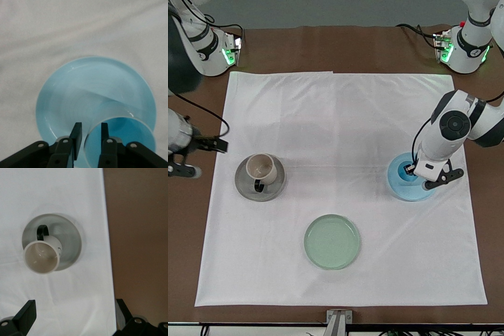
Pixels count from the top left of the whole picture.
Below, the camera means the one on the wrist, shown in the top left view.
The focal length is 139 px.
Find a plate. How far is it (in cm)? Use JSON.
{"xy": [74, 92], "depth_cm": 21.6}
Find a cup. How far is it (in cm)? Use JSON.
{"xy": [127, 136], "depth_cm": 20.1}
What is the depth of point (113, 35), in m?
0.203
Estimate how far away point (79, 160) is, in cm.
23.5
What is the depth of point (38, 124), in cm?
22.4
